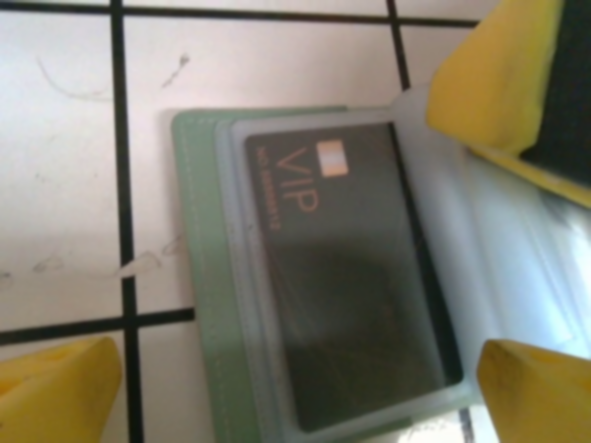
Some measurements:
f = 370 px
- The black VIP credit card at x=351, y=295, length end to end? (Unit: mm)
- 86 mm
